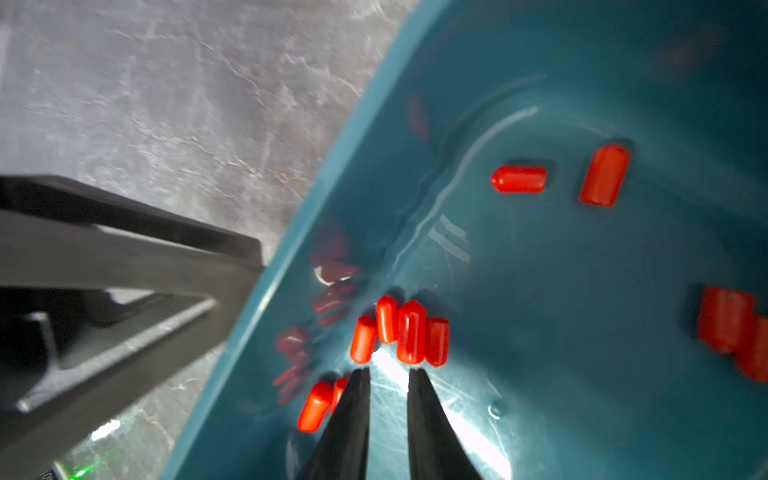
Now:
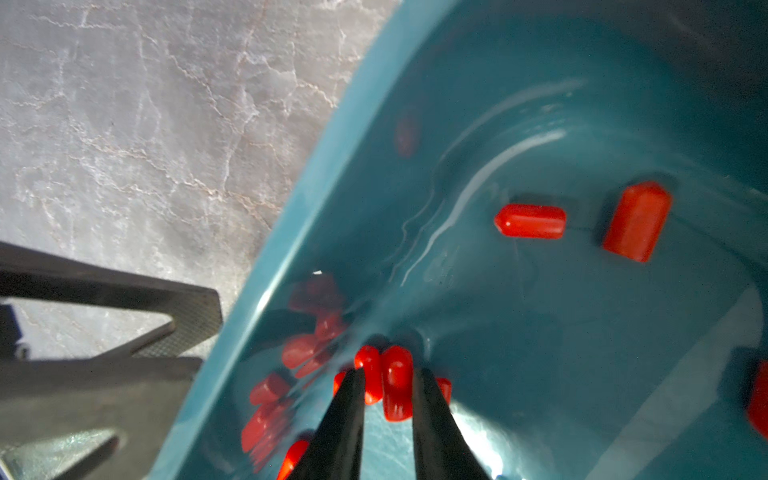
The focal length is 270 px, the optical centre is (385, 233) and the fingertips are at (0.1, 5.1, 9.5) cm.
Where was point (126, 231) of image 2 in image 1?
[175, 206]
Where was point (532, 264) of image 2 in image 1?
[519, 213]
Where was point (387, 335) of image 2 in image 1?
[400, 284]
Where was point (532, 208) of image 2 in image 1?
[519, 168]
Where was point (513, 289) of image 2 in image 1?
[507, 239]
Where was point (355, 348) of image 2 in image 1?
[373, 295]
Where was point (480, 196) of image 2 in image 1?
[478, 161]
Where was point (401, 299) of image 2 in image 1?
[412, 252]
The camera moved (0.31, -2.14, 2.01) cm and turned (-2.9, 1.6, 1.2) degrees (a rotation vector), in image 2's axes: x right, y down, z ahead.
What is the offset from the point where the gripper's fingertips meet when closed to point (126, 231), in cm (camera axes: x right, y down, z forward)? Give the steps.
Same point in image 1: (175, 206)
Lens distortion: small
Without the rotation = (175, 206) rotated by (2.9, -1.6, -1.2) degrees = (161, 196)
Parallax in x = 161 − 126 = 35 px
Pixels from centre = 161 − 385 = -224 px
Depth = (focal length × move right − pixels from centre × move ahead) / parallax = (270 × 0.31 − (-224) × 2.01) / 35 = (83.7 − (-450.24)) / 35 = 533.94 / 35 = 15.3 cm
Right of the camera = (x − centre x) × depth / focal length = (126 − 385) × 15.3 / 270 = -14.7 cm
Down from the camera = (y − centre y) × depth / focal length = (231 − 233) × 15.3 / 270 = -0.1 cm
From the fingertips = (right, down, depth) − fingertips = (-14.7, -0.1, 15.3) − (0.1, 5.1, 9.5) = (-14.8, -5.2, 5.8) cm
Would closing now pinch that exact spot? no
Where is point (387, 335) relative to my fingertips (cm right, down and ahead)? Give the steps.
Same point in image 1: (400, 284)
Lens distortion: small
Without the rotation = (400, 284) rotated by (2.9, -1.6, -1.2) degrees = (393, 270)
Parallax in y = 270 − 335 = -65 px
Pixels from centre = 270 − 233 = 37 px
Depth = (focal length × move down − pixels from centre × move ahead) / parallax = (270 × (-2.14) − 37 × 2.01) / (-65) = (-577.8 − 74.37) / (-65) = -652.17 / (-65) = 10.0 cm
Right of the camera ≈ 0.1 cm
Down from the camera ≈ 3.5 cm
From the fingertips = (right, down, depth) − fingertips = (0.1, 3.5, 10.0) − (0.1, 5.1, 9.5) = (0.0, -1.6, 0.5) cm
Would closing now pinch that exact spot? maybe
